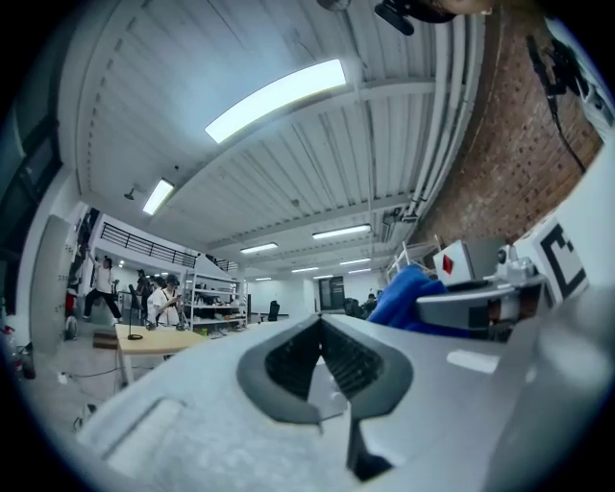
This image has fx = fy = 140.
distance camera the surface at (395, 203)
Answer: About 2.29 m.
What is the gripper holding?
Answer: The gripper doesn't appear to be holding anything.
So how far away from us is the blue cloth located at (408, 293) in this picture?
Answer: About 0.15 m.
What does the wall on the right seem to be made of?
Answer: The wall on the right seems to be made of brick.
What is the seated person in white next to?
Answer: The seated person in white is next to a light wooden table.
